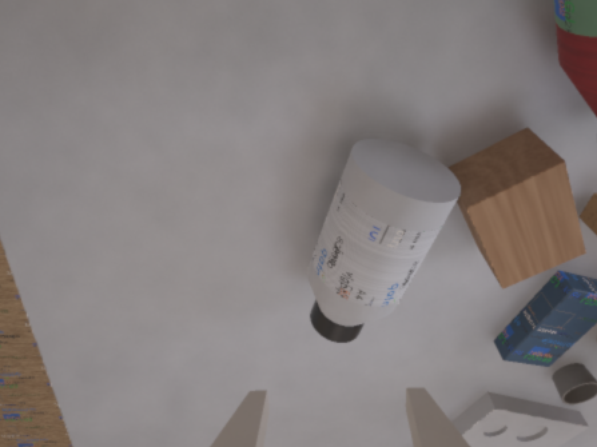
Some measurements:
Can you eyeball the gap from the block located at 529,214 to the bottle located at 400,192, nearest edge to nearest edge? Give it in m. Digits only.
0.006
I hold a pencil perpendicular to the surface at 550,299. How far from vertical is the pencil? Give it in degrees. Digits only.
89
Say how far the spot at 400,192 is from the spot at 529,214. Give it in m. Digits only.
0.074
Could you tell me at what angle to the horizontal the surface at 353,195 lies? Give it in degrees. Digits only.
65
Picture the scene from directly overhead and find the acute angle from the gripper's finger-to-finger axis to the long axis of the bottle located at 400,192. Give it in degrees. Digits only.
72
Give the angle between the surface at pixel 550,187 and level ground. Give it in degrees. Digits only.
0
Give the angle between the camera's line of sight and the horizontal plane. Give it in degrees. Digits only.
51
